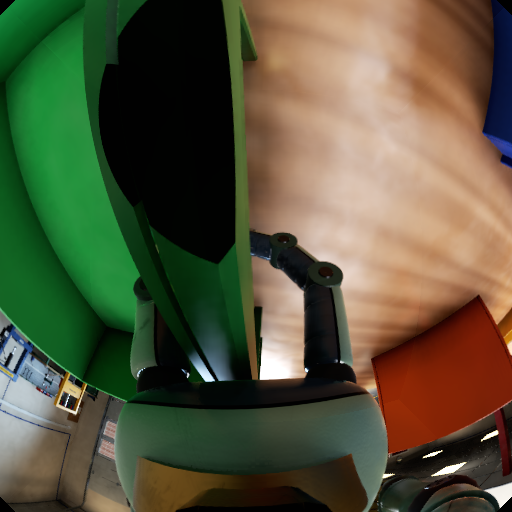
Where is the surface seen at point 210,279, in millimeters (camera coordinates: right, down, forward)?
(-5, 2, 21)

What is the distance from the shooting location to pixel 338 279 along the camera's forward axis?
61 millimetres

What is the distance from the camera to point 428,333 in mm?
165

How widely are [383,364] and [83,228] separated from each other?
31.1 centimetres

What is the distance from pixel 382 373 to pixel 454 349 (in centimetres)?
8.7

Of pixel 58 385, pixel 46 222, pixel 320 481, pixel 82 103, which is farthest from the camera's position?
pixel 58 385

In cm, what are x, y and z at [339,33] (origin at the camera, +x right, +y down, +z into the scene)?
(3.4, -9.0, 4.6)

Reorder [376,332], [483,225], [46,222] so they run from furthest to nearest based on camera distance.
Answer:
[376,332]
[46,222]
[483,225]

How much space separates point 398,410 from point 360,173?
22.6 centimetres

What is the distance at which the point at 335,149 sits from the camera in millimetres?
81

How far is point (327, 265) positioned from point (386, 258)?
0.077m

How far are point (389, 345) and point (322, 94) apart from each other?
0.780ft

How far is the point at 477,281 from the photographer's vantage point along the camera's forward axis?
0.399ft

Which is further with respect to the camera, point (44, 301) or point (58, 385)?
point (58, 385)

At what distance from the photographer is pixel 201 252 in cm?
3.4

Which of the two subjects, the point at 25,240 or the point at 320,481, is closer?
the point at 320,481

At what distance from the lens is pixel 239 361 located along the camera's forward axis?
0.111 feet

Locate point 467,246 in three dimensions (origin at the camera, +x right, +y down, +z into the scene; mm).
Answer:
(158, -7, 101)

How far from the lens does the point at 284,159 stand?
0.086m

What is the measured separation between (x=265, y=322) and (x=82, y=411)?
787.1cm

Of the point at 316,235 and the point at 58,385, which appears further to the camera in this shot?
the point at 58,385

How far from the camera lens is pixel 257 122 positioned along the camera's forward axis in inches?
3.02

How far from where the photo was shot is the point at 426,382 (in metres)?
0.136
